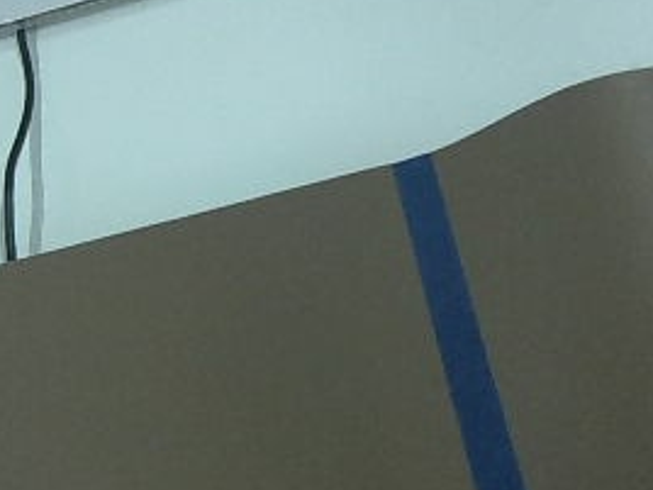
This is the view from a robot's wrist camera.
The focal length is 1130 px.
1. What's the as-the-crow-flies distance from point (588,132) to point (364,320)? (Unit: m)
That's roughly 0.071 meters.
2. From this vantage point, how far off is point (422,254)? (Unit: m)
Looks like 0.275 meters.
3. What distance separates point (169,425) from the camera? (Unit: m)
Approximately 0.265 meters.
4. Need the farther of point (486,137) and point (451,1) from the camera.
It's point (451,1).
